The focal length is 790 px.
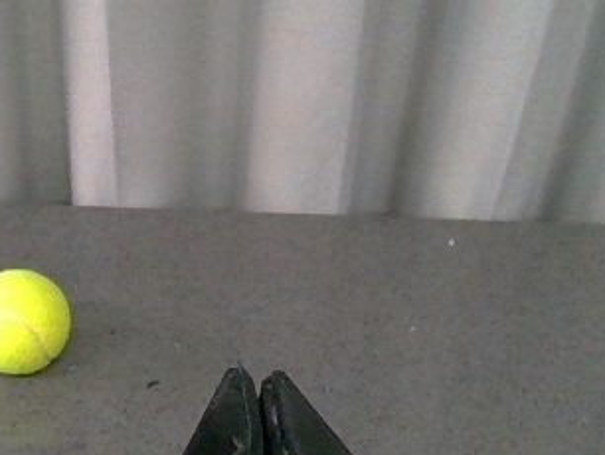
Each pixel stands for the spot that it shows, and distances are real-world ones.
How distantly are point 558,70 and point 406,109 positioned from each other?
0.128m

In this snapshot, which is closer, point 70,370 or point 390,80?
point 70,370

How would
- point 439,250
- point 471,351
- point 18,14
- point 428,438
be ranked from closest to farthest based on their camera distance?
point 428,438, point 471,351, point 18,14, point 439,250

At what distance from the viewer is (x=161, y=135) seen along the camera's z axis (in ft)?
2.227

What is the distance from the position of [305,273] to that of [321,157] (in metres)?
0.125

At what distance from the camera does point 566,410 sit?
54.0cm

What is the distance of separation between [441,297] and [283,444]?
563 mm

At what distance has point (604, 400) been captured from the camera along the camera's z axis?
55.6 centimetres

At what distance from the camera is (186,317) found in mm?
572

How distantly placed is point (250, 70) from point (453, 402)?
0.319m

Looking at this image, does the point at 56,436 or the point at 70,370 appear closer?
the point at 56,436

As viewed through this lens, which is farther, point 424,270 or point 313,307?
point 424,270

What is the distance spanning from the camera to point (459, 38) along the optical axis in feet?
2.256

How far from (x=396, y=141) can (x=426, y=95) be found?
51mm

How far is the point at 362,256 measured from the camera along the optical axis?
67.7 cm

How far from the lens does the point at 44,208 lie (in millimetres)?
681

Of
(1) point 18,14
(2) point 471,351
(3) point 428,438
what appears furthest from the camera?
(1) point 18,14

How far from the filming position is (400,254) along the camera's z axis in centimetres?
68.4

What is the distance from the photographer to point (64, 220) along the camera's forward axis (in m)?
0.668

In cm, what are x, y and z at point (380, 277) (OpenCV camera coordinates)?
(6.0, 4.0, 65.0)

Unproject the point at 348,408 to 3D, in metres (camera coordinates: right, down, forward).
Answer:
(0.028, 0.115, 0.513)

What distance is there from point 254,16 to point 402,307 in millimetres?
262

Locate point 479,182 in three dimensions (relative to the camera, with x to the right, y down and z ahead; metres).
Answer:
(0.158, -0.041, 0.750)
